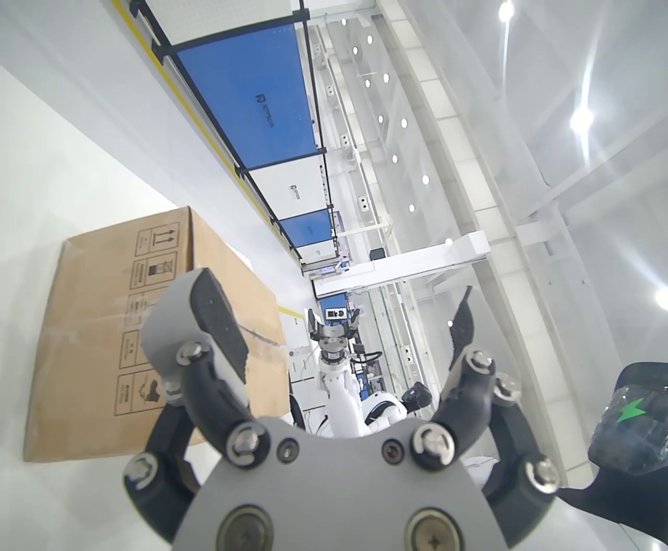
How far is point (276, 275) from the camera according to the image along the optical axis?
13.113 feet

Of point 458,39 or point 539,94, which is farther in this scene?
point 458,39

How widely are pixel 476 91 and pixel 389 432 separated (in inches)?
263.70

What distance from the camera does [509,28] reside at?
3840 mm

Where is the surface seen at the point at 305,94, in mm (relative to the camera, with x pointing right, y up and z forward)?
(-344, 1772, 2373)

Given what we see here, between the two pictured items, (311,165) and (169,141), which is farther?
(311,165)

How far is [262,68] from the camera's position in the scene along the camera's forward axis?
2.039m

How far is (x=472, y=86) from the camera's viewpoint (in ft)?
16.024

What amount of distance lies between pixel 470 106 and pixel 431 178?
163.2 cm

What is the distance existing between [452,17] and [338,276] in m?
6.121

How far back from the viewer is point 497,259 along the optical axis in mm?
4962

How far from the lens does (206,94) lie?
2.117m

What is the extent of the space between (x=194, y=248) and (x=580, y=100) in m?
5.511

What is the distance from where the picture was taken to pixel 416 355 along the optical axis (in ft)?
21.927

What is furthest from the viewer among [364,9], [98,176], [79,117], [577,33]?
[364,9]

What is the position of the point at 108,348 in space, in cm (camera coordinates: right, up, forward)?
(-20.9, -6.6, 21.4)

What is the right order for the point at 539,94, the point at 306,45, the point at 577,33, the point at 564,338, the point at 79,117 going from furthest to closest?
the point at 564,338 → the point at 539,94 → the point at 577,33 → the point at 306,45 → the point at 79,117

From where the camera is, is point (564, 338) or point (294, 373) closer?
point (294, 373)

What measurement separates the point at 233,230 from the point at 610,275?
5.701 metres

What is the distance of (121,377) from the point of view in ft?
0.663

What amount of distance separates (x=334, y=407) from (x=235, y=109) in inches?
108.67

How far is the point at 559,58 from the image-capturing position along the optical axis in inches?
132.14

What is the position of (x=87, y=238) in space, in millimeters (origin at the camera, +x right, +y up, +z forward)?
(-291, 44, 270)
